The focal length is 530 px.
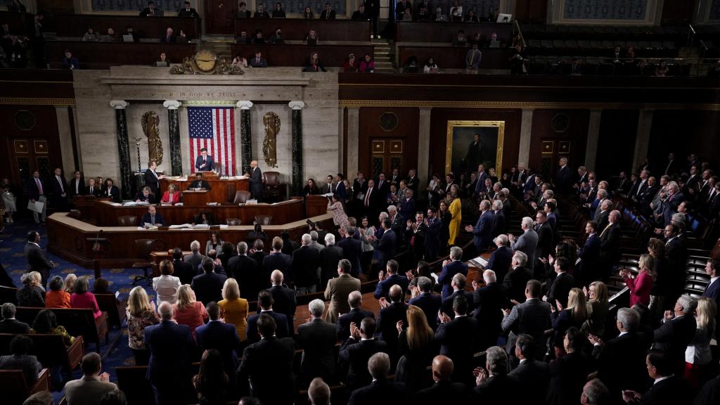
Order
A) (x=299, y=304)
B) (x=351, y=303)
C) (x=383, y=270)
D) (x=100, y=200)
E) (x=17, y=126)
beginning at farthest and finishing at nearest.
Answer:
(x=17, y=126) → (x=100, y=200) → (x=383, y=270) → (x=299, y=304) → (x=351, y=303)

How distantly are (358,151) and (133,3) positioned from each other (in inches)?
373

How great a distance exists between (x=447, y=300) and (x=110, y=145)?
42.4ft

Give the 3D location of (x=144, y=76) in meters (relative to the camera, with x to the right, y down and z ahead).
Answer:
(-6.05, -3.54, 14.75)

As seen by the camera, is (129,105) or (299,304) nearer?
(299,304)

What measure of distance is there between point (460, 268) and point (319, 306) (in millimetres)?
2233

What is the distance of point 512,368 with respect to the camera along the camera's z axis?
5570 mm

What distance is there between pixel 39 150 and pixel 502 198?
43.5ft

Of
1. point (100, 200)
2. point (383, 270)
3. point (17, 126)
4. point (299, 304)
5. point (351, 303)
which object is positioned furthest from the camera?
point (17, 126)

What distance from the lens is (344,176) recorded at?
16516 mm

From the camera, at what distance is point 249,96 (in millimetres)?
15352

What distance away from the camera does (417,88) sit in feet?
52.5

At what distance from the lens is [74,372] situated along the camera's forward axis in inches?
279

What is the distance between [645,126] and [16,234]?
18493 mm

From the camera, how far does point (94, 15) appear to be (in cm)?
1648

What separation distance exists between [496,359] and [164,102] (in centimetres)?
1357

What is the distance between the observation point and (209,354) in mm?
4145

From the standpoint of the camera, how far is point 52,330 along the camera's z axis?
20.1ft

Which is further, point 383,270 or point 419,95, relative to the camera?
point 419,95

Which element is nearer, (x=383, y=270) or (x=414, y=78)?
(x=383, y=270)

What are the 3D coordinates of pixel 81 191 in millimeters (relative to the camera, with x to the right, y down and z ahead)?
(-8029, -314, 15125)

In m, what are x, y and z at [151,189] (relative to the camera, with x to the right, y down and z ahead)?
(-5.81, -0.36, 14.63)

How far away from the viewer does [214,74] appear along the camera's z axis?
1496 centimetres
